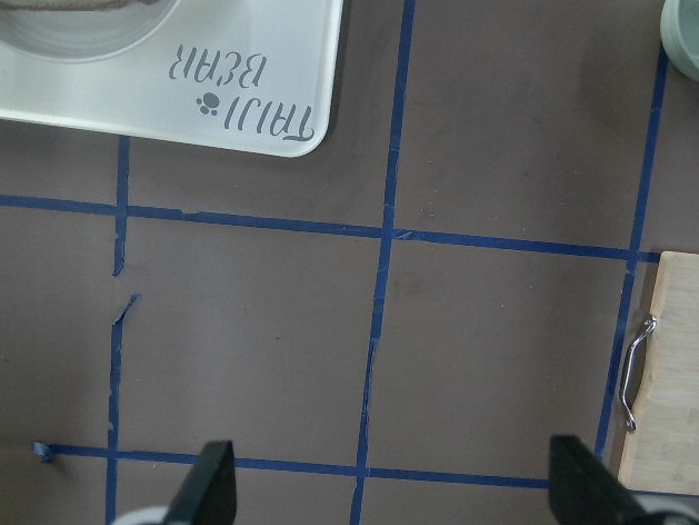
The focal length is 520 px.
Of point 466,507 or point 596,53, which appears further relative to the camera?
point 466,507

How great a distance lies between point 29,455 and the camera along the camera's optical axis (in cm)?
49.5

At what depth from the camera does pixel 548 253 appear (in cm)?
48.8

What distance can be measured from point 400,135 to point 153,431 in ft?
1.188

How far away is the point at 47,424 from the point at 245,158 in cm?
31.4

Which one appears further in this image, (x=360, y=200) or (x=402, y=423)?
(x=402, y=423)

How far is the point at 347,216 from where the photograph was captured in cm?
47.8

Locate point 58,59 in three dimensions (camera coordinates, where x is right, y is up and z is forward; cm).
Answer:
(-25.4, 17.7, 45.0)

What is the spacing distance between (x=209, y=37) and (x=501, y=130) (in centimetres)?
27.3

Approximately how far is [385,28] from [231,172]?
18.7 cm

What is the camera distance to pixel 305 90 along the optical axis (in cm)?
46.0

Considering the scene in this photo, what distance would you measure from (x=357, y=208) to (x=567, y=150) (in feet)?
0.657

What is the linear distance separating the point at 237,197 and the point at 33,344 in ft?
0.764

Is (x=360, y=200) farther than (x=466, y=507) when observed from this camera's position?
No

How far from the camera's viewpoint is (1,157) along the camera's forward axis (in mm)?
461

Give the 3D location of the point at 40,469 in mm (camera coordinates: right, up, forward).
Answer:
(-299, -201, 497)

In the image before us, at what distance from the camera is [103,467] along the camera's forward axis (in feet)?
1.633

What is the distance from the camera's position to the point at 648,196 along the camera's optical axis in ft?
1.586

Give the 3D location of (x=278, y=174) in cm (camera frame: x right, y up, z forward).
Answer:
(-6.5, 8.0, 47.1)

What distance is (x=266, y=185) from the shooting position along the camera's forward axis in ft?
1.547

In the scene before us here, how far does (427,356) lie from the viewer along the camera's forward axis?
498 mm
